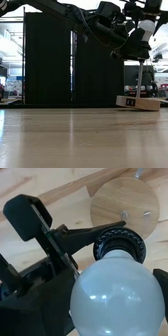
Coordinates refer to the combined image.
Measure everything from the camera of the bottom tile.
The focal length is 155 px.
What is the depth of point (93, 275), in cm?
8.7
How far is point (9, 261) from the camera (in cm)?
55.6
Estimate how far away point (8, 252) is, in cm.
53.6
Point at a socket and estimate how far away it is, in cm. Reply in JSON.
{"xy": [119, 246], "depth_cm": 14.4}
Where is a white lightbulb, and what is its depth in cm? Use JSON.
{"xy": [116, 298], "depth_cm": 8.0}
